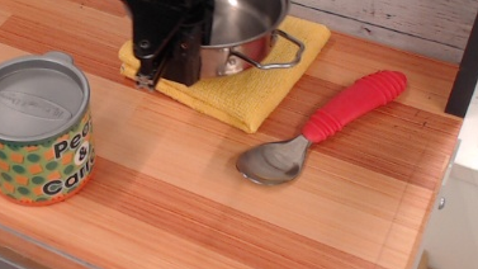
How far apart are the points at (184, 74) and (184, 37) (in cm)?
3.2
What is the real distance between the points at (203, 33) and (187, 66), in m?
0.03
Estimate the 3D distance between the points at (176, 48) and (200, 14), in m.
0.03
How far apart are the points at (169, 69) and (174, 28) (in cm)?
5.8
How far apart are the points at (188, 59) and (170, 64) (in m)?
0.03
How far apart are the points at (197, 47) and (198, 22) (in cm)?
1.8
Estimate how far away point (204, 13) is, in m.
0.42
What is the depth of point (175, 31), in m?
0.40
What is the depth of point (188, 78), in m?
0.43
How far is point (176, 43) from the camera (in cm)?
40.6
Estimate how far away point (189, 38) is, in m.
0.40
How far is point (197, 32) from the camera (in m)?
0.41
